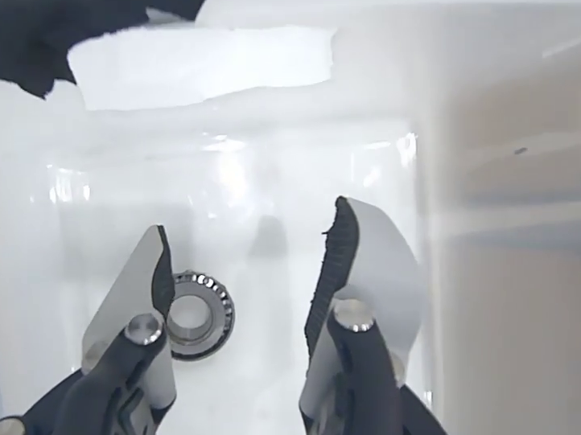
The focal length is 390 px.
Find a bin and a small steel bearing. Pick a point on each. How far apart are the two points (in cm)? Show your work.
Bin: pixel (534, 301), depth ≈ 12.7 cm
Small steel bearing: pixel (198, 325), depth ≈ 16.8 cm
Offset across the image ≈ 12.1 cm
Depth offset = 16.8 - 12.7 = 4.1 cm
Distance = √(offset across the image² + depth offset²) = √(12.1² + 4.1²) = 12.8 cm
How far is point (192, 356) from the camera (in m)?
0.16
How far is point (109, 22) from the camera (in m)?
0.08
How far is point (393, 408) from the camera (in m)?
0.07
